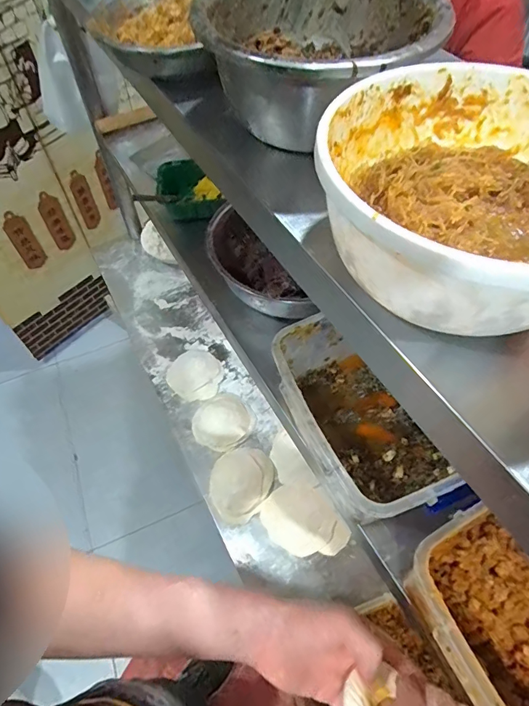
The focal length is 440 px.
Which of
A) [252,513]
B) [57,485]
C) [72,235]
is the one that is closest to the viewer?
[252,513]

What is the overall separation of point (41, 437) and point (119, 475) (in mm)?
281

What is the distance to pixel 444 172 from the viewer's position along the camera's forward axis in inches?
10.78

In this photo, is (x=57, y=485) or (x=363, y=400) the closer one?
(x=363, y=400)

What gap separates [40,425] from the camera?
1.421m

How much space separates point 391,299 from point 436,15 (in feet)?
0.707

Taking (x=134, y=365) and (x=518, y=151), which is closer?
(x=518, y=151)

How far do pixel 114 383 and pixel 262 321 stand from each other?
1099 millimetres

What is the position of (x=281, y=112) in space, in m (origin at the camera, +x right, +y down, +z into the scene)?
(0.013, -0.185, 0.329)

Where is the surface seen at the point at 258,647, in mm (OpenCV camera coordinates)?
(-5, 249, 380)

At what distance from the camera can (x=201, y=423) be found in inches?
30.58

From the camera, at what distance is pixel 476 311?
7.88 inches

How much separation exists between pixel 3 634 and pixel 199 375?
0.520 metres

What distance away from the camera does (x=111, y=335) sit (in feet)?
5.208

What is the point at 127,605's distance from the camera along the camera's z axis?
368 mm

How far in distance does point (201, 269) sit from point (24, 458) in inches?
43.47

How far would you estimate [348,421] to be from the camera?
0.512 metres

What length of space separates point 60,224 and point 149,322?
48.3 centimetres

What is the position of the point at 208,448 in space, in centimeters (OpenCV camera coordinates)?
(-10.0, 16.9, 77.9)

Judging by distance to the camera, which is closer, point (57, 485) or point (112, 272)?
point (112, 272)

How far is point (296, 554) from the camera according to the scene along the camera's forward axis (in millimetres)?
694

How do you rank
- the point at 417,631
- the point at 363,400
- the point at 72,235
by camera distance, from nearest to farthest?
the point at 363,400
the point at 417,631
the point at 72,235

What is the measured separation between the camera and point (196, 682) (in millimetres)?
1135
